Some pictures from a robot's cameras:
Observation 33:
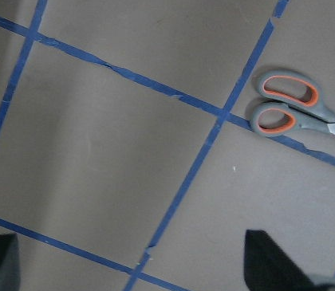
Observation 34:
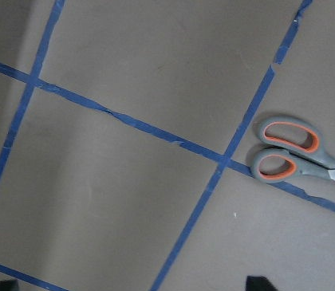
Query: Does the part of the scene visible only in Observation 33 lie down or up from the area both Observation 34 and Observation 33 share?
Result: down
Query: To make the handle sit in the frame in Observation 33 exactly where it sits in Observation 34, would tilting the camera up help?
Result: yes
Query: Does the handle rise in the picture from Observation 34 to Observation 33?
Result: yes
